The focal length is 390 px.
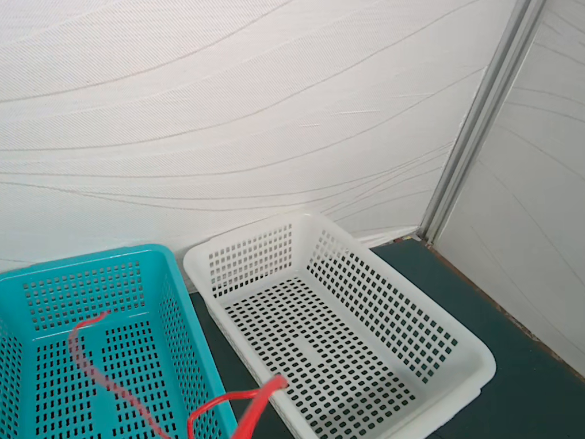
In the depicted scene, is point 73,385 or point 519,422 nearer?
point 73,385

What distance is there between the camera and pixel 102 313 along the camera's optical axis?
540 mm

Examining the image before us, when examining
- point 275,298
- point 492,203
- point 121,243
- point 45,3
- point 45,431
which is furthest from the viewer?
point 492,203

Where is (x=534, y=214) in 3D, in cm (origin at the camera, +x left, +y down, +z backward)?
(-38.2, -0.3, -74.0)

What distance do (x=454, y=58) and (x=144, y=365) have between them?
63.9cm

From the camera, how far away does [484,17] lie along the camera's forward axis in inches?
26.22

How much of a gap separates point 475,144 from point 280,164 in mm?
392

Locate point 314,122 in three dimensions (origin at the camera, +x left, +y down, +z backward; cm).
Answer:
(-2.5, -13.2, -60.3)

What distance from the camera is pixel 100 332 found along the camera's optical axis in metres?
0.533

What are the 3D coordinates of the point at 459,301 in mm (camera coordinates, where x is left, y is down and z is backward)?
(-274, 135, -736)

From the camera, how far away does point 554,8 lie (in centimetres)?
68.1

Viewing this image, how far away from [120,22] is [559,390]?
0.727m

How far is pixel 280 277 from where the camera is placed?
2.263 feet

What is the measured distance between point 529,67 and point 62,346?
82.4 cm

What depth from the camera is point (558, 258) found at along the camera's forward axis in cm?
71.9

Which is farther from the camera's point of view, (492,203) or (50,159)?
(492,203)

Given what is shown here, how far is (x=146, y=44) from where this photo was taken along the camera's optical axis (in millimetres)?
418

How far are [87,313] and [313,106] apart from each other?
0.443m

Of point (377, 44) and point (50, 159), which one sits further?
point (377, 44)

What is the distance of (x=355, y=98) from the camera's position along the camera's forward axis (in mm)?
619

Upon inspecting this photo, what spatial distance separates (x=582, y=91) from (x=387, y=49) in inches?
11.20

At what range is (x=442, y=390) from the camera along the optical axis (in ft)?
1.751

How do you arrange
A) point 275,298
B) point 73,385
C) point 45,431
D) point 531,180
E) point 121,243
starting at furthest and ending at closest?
point 531,180 > point 275,298 > point 121,243 > point 73,385 > point 45,431
